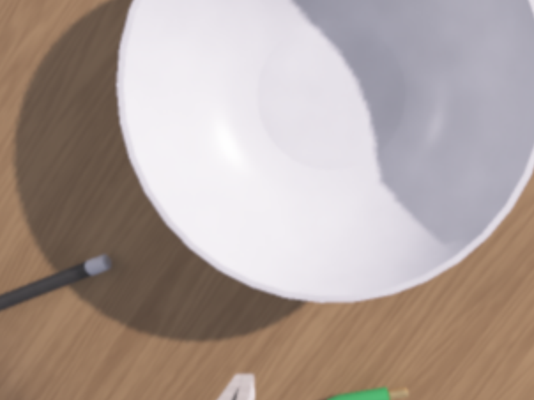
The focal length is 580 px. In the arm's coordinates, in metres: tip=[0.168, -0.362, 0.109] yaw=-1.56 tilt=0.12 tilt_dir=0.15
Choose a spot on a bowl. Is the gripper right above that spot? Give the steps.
Bowl: pixel (335, 82)
Where the gripper would land: (388, 213)
Gap right in the picture ≈ -0.028 m
Gap up in the picture ≈ 0.067 m
Picture right, in the arm's axes = (cos(yaw), sin(yaw)) = (cos(-1.56), sin(-1.56)) = (0.011, -1.000)
Picture up, in the arm's axes = (-sin(yaw), cos(yaw)) = (1.000, 0.011)
Move = gap right * picture right + gap up * picture up = -0.028 * (0.011, -1.000) + 0.067 * (1.000, 0.011) = (0.067, 0.029) m
New position = tip + move = (0.168, -0.362) + (0.067, 0.029) = (0.235, -0.333) m
Distance to move = sqrt(0.067^2 + 0.029^2) = 0.073 m
Lined up (within 0.02 m)? 0.073 >= 0.02, so no
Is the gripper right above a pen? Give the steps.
Pen: pixel (22, 294)
Where the gripper would land: (388, 213)
Gap right in the picture ≈ -0.203 m
Gap up in the picture ≈ -0.052 m
Picture right, in the arm's axes = (cos(yaw), sin(yaw)) = (cos(-1.56), sin(-1.56)) = (0.011, -1.000)
Picture up, in the arm's axes = (-sin(yaw), cos(yaw)) = (1.000, 0.011)
Move = gap right * picture right + gap up * picture up = -0.203 * (0.011, -1.000) + (-0.052) * (1.000, 0.011) = (-0.054, 0.202) m
New position = tip + move = (0.168, -0.362) + (-0.054, 0.202) = (0.114, -0.160) m
Distance to move = sqrt((-0.054)^2 + 0.202^2) = 0.209 m
Lined up (within 0.02 m)? 0.209 >= 0.02, so no
